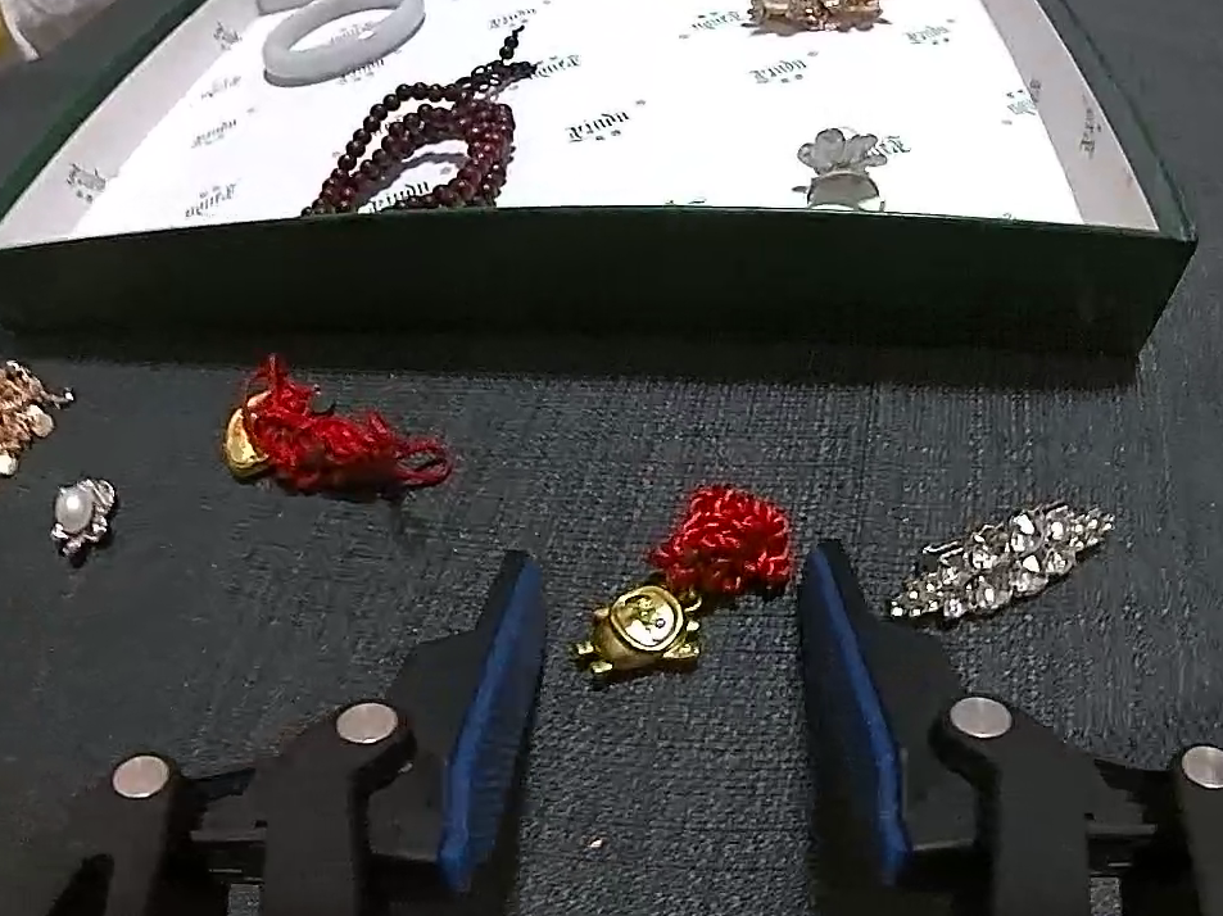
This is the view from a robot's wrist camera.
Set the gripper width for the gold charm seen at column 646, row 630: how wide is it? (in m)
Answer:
~0.018 m
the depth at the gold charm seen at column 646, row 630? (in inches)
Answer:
~4.7 in
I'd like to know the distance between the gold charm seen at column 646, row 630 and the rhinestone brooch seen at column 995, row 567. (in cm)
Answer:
~5.8 cm
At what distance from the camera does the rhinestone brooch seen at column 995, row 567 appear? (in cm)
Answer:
~12.1 cm
